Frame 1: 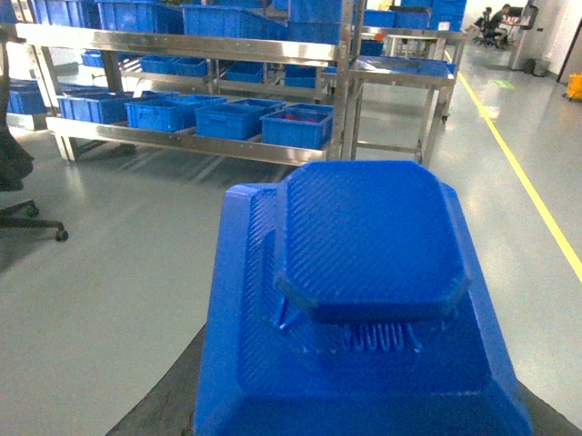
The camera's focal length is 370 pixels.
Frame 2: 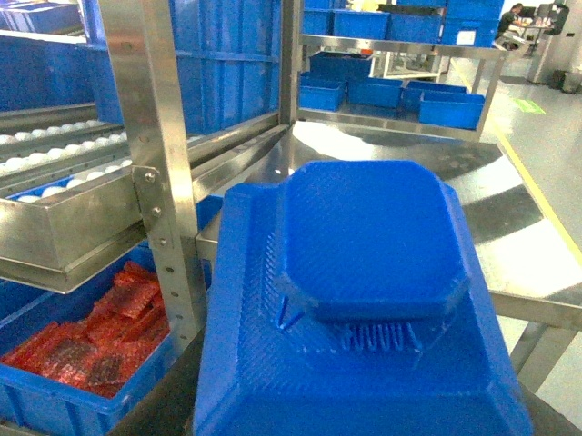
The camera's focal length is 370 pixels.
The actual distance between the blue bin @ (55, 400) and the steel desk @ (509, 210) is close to 84.4 cm.
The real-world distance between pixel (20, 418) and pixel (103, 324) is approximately 22.5 cm.
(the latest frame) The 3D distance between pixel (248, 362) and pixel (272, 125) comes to 99.2 cm.
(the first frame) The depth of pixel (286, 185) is 7.0 cm.
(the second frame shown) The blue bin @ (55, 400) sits 60.5 cm from the camera.
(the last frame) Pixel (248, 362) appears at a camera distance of 6.6 cm.
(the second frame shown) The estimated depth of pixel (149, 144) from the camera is 42.1 cm.
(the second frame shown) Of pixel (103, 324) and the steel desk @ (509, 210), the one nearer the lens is the steel desk @ (509, 210).
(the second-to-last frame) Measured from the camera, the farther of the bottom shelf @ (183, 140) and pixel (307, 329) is the bottom shelf @ (183, 140).
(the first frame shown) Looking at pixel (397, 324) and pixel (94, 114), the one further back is pixel (94, 114).
